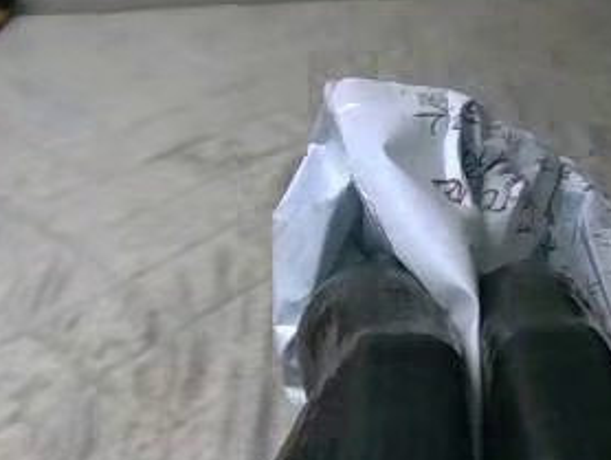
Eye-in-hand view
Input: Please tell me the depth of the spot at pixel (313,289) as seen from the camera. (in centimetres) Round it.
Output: 10
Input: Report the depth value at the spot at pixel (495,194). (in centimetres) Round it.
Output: 10
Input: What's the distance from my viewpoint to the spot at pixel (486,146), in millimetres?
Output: 107
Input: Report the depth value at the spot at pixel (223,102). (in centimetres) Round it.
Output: 111
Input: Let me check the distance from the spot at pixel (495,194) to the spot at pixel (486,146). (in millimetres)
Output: 6
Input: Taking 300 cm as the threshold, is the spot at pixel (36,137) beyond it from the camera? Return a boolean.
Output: False
